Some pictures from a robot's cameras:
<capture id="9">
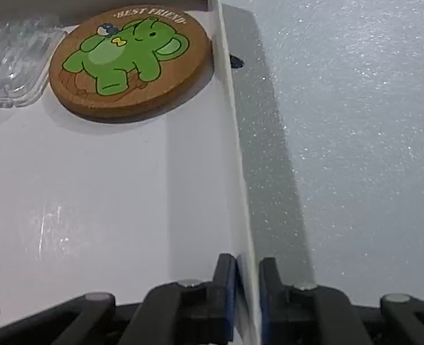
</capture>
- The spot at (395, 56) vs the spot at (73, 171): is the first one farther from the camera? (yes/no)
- Yes
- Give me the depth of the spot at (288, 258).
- 6.8in
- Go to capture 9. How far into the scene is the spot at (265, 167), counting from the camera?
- 7.9in
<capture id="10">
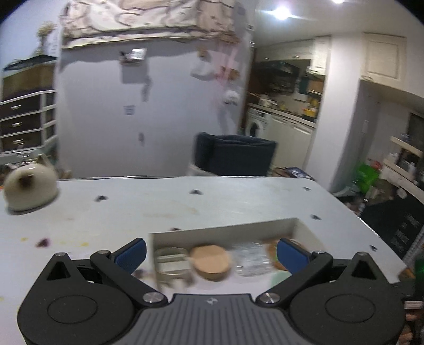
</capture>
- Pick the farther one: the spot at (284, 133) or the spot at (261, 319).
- The spot at (284, 133)
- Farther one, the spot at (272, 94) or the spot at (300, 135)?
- The spot at (272, 94)
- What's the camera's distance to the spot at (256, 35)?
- 82.1in
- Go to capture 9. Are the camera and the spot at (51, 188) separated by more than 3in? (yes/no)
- Yes
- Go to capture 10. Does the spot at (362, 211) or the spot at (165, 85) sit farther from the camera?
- The spot at (362, 211)
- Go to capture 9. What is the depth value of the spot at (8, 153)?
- 8.5in
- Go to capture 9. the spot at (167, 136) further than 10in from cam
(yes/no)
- No
